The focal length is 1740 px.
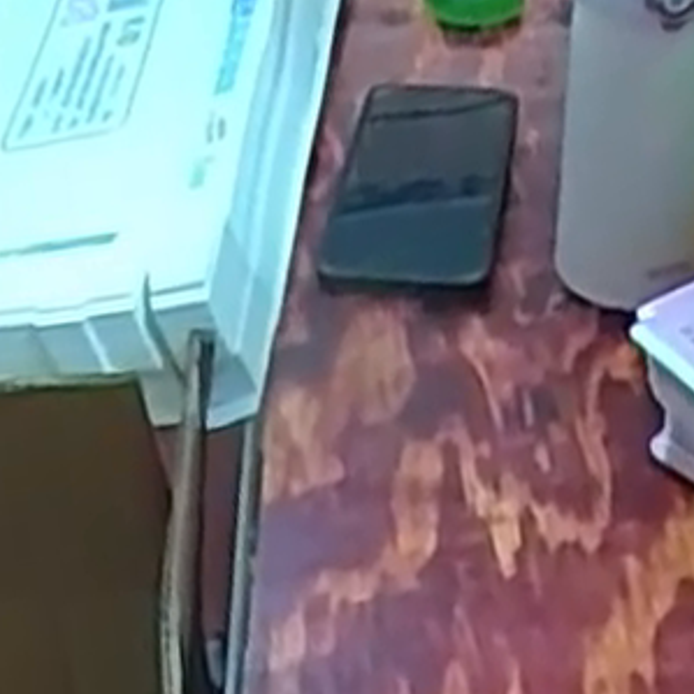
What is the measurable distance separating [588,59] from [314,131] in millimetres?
195

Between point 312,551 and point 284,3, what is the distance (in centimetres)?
33.2

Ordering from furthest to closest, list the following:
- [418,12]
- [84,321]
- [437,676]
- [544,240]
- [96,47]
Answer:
[418,12] > [96,47] > [544,240] > [84,321] > [437,676]

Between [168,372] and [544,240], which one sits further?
[544,240]

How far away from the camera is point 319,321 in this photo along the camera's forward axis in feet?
2.50

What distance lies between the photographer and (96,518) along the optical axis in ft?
2.36

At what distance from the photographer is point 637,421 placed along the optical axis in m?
0.71

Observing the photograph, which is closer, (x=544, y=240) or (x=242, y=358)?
(x=242, y=358)

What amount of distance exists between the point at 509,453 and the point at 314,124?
0.777 ft

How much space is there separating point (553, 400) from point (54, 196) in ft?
0.80

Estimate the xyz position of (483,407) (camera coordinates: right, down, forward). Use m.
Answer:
(0.056, 0.025, 0.713)

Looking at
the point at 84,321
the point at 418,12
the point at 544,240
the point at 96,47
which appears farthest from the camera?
the point at 418,12

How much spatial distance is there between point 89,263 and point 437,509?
0.582 ft

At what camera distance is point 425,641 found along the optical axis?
0.62 meters

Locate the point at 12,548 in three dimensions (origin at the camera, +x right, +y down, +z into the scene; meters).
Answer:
(-0.136, 0.082, 0.726)

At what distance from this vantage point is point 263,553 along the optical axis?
2.190ft

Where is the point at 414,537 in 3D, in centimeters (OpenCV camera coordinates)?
(2.6, 7.1, 65.9)

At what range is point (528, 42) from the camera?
954 mm

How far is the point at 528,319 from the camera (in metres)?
0.76

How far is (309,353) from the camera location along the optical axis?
0.74m

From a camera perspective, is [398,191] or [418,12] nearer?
[398,191]

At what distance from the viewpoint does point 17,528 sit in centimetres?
72.0

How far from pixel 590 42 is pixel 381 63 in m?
0.24
